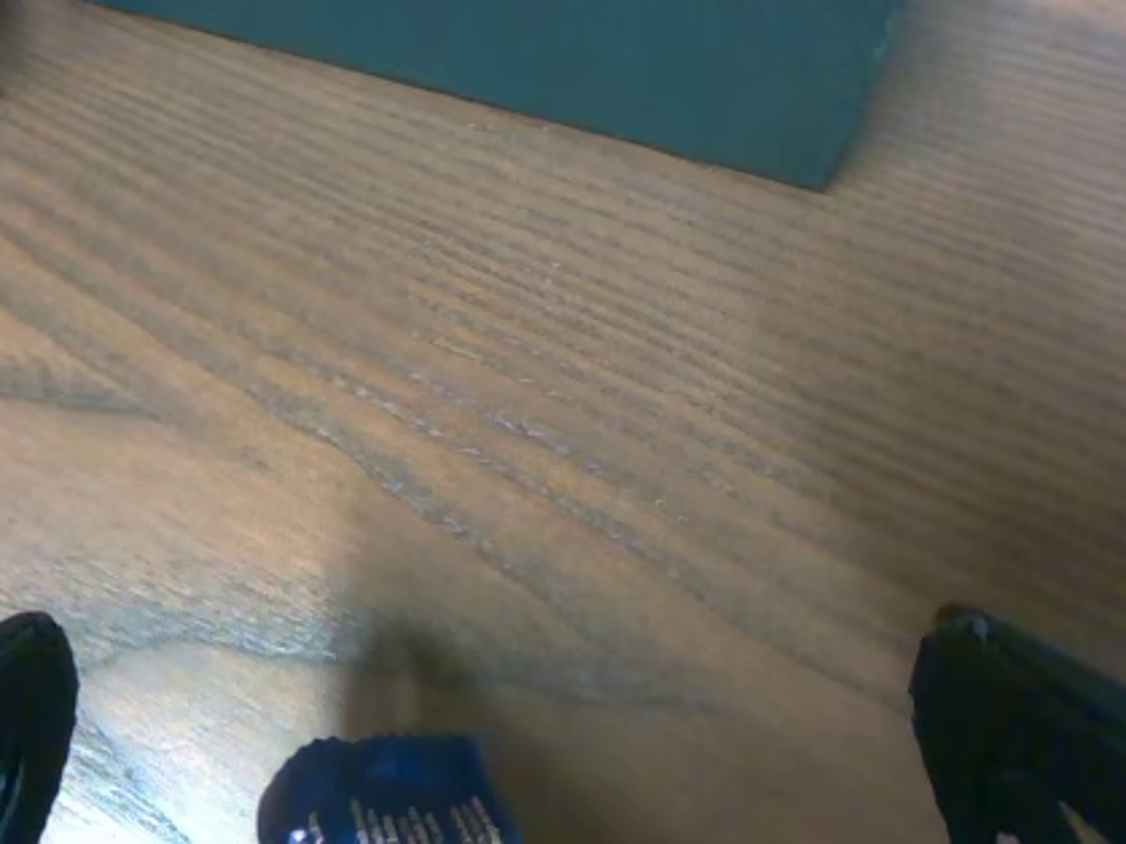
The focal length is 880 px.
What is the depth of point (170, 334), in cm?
17.8
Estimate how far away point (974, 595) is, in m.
0.145
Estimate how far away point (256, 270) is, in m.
0.184
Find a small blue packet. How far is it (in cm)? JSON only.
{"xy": [382, 788], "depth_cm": 11.8}
